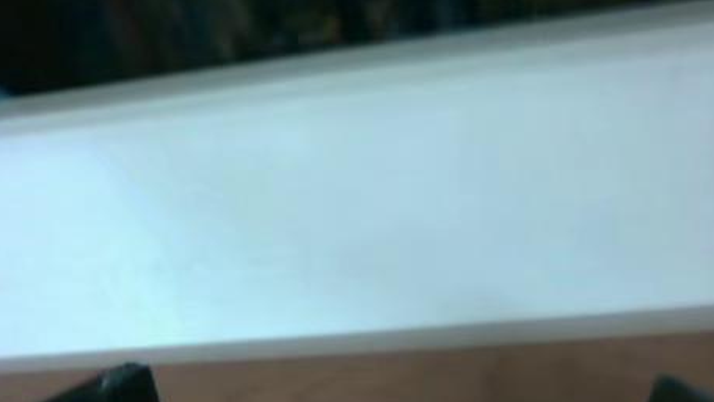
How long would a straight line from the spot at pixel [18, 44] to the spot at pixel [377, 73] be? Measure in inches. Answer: 16.1 inches
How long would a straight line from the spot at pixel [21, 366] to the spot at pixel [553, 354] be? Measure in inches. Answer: 31.5 inches
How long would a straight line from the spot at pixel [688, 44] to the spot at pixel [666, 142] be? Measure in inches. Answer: 3.8 inches
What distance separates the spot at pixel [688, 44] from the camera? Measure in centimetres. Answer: 47.4 centimetres
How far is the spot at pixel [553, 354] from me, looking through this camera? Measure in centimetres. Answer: 64.8 centimetres
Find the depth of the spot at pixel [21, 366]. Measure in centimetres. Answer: 81.4 centimetres
